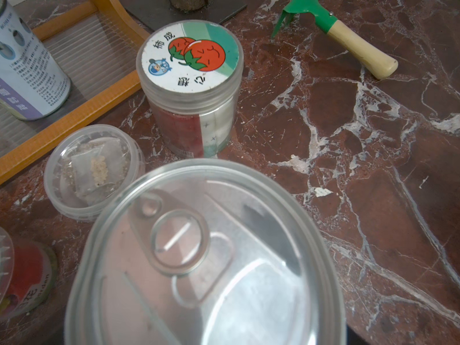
finger alignment to the can @ <189, 62>: Left: 1cm, up: 9cm
the can @ <189, 62> z distance from camera: 15cm
